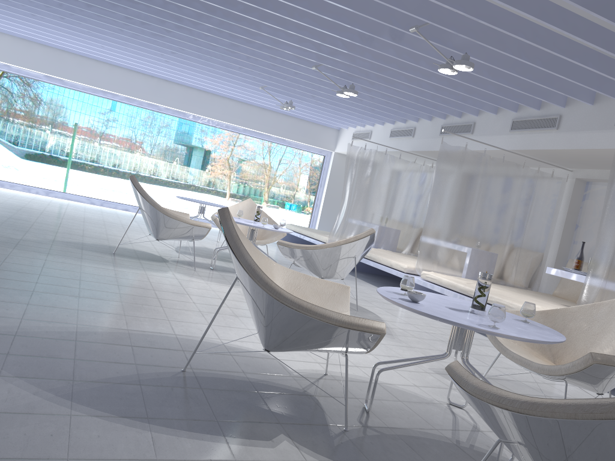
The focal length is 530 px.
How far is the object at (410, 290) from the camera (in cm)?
230.4
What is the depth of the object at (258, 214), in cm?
549.6
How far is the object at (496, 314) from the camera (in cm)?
209.1
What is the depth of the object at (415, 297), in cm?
231.3
